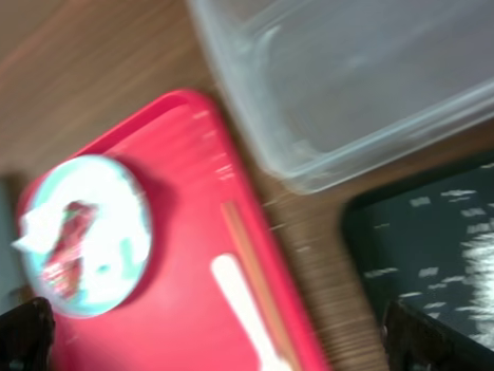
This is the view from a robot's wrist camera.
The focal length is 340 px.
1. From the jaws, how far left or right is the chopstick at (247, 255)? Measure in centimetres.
2.8 centimetres right.
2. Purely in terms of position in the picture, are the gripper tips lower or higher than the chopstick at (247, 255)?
Lower.
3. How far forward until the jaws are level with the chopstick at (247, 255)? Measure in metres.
0.210 metres.
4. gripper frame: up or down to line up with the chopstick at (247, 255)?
Down.
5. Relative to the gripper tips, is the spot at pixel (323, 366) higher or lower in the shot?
Lower.
